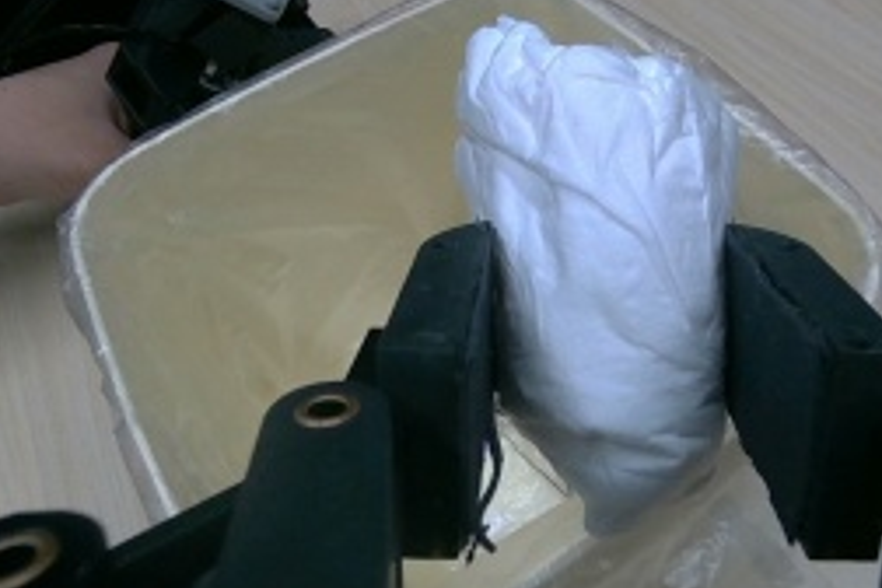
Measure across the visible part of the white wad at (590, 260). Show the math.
Actual size ≈ 5.8 cm
Endpoints: (579, 490), (602, 46)
Size in the image = √((602 - 579)² + (490 - 46)²) = 445 px
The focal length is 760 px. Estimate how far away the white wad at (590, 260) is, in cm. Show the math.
Distance from the camera = focal length · actual size / size in the image = 760 · 5.8 / 445 = 9.9 cm
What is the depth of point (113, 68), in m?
0.314
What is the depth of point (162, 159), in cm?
21.2
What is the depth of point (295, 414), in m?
0.067
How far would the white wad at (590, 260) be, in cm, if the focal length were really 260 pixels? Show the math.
Distance from the camera = focal length · actual size / size in the image = 260 · 5.8 / 445 = 3.4 cm
